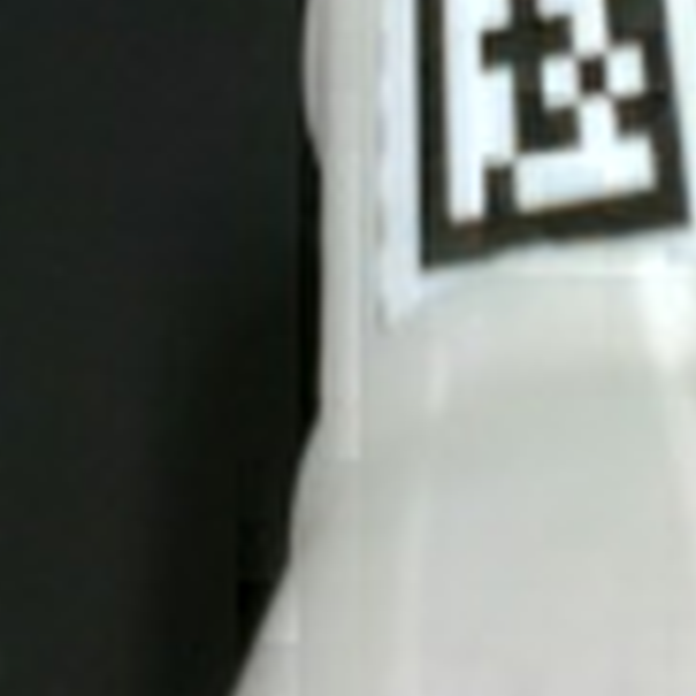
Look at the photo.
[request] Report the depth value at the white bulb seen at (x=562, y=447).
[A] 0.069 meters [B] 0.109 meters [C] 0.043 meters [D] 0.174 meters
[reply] A
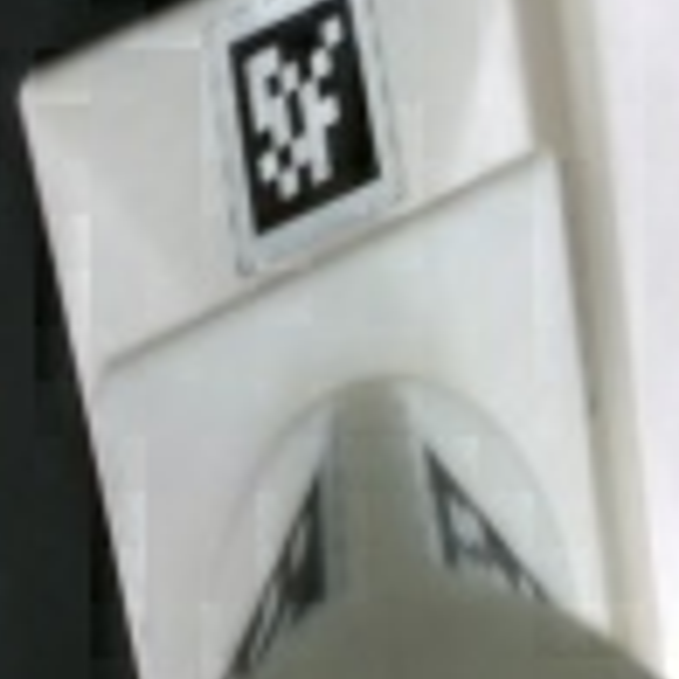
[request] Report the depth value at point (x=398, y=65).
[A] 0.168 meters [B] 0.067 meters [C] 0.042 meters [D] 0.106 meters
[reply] A
